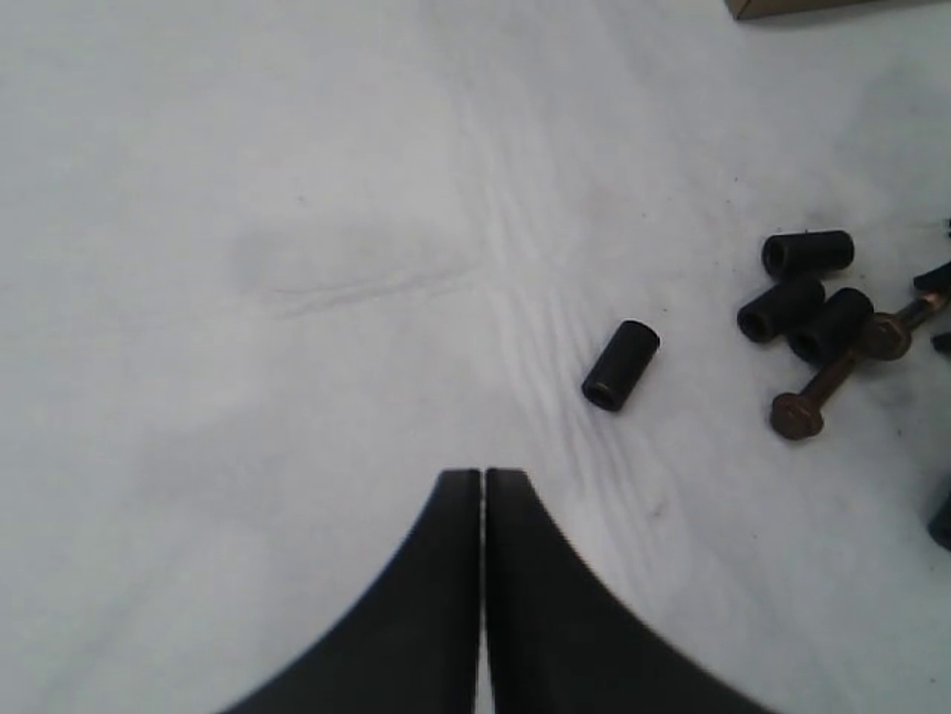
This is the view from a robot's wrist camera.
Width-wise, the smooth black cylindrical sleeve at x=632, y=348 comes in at 1.7 cm.
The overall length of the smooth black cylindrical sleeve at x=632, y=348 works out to 3.7 cm.
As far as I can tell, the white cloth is 29.4 cm from the camera.
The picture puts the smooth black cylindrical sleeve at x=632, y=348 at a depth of 28.4 cm.
